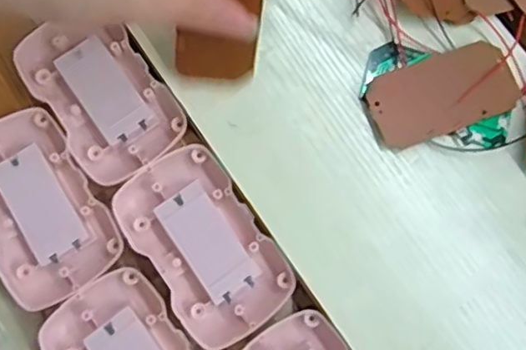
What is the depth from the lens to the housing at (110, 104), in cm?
31.0
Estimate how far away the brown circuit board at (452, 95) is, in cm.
30.5
